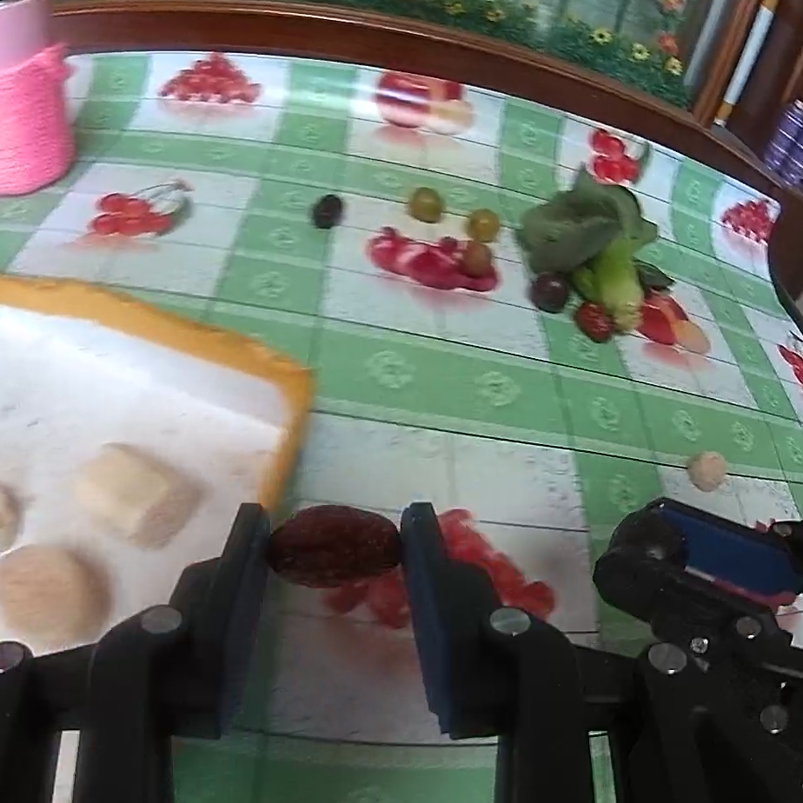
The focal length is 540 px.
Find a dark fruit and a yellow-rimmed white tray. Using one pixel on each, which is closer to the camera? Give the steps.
Dark fruit: at (328, 544), depth ≈ 11.4 cm
Yellow-rimmed white tray: at (24, 375), depth ≈ 22.6 cm
Depths: 11.4 < 22.6
Answer: dark fruit
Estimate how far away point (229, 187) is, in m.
0.358
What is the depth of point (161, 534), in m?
0.180
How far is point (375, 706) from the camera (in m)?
0.163
